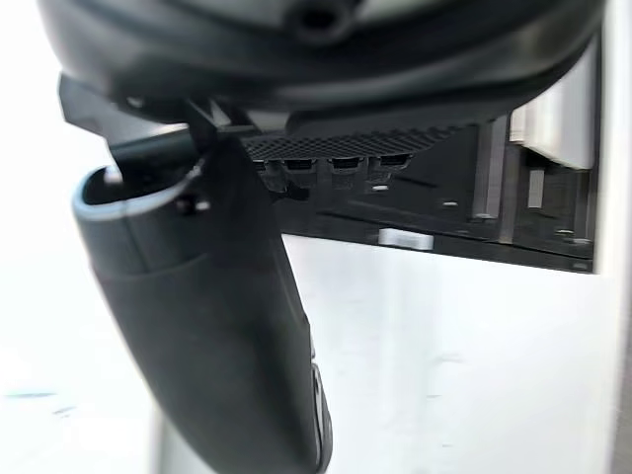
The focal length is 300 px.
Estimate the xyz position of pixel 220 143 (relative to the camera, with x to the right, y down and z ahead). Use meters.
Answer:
(-0.018, -0.017, 0.053)

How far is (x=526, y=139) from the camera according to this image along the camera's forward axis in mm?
398

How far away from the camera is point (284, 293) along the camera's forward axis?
6.7 centimetres

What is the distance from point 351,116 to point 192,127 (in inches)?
1.09

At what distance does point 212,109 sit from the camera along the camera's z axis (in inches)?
1.97

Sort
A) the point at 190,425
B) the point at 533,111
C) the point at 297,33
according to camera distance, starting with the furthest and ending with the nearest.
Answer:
the point at 533,111
the point at 190,425
the point at 297,33

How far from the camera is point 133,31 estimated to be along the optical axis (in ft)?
0.128

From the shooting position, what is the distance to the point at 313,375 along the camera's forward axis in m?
0.085

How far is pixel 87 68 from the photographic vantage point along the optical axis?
0.044m

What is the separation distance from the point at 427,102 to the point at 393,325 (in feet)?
0.870

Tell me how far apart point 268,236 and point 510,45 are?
5.1cm

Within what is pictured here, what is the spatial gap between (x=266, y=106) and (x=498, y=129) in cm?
41.3

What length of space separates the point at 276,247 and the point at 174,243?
0.022m

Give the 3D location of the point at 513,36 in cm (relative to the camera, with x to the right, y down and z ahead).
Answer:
(2.8, -3.0, 4.3)

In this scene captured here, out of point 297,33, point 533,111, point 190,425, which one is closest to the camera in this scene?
point 297,33

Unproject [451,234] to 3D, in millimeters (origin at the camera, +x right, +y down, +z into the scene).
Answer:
(146, -8, 335)

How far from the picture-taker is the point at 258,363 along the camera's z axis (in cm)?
6.1

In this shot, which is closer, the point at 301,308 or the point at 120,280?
the point at 120,280

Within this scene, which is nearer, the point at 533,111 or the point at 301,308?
the point at 301,308

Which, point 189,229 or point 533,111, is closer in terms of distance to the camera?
point 189,229

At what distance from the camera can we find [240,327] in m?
0.057

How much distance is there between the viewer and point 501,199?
38.0 centimetres

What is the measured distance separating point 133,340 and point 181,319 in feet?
0.035
